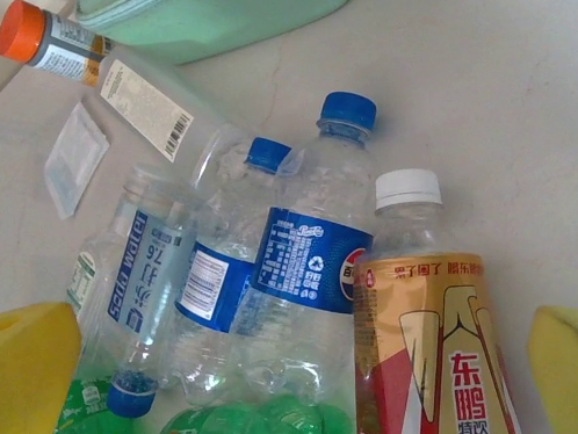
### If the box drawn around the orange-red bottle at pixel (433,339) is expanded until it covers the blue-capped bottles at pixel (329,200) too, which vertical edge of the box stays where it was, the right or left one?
Right

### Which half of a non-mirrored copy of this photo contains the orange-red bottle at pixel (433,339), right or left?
Right

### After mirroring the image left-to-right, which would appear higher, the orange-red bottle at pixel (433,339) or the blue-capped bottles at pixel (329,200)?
The blue-capped bottles

